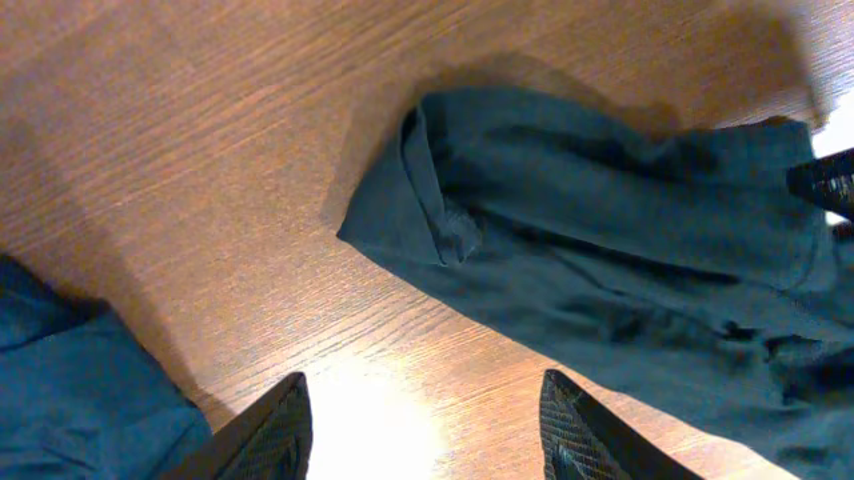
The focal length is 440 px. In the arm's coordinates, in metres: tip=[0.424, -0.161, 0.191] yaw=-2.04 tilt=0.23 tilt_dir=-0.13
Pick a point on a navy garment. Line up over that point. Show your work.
Navy garment: at (630, 248)
Spot straight below the gripper: (448, 229)
Offset right in the image ≈ 0.110 m
Offset up in the image ≈ -0.011 m
Image right, in the arm's axes = (cos(yaw), sin(yaw)) = (cos(-2.04), sin(-2.04)) = (-0.452, -0.892)
Image up, in the arm's axes = (-sin(yaw), cos(yaw)) = (0.892, -0.452)
Move = offset right × image right + offset up × image up = 0.110 × (-0.452, -0.892) + (-0.011) × (0.892, -0.452) = (-0.060, -0.093) m
New position = tip + move = (0.424, -0.161) + (-0.060, -0.093) = (0.364, -0.254) m
Length of the move = √((-0.060)² + (-0.093)²) = 0.111 m
Lined up to begin with (within 0.02 m)? 0.111 ≥ 0.02, so no
